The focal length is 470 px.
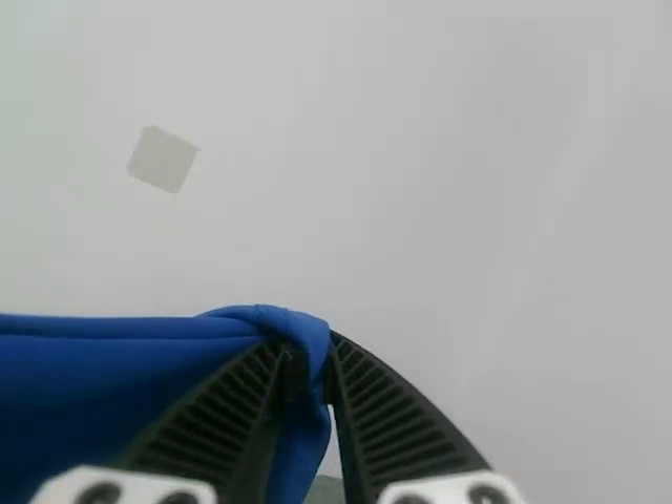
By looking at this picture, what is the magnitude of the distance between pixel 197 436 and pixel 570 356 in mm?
711

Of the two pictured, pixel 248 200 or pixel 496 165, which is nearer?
pixel 248 200

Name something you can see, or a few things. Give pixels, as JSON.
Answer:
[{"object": "blue shirt", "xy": [105, 378]}]

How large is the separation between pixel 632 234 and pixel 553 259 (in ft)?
0.350

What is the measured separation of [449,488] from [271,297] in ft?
1.812

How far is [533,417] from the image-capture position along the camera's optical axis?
71.6 centimetres

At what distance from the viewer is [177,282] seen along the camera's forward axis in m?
0.566

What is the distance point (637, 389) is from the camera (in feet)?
2.122

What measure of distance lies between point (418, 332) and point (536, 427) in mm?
227

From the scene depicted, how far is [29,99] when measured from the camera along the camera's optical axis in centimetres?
46.8

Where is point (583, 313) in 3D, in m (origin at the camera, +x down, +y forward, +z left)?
(0.088, 0.685, -0.342)

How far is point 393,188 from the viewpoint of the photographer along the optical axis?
628 millimetres

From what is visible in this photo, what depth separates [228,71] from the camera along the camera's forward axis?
0.521m

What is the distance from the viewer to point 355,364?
11.6cm

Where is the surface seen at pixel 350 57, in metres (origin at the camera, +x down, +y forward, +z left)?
(-0.228, 0.554, -0.005)

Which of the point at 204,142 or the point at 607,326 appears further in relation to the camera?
the point at 607,326

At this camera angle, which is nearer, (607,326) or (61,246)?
(61,246)

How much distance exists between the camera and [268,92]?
541mm
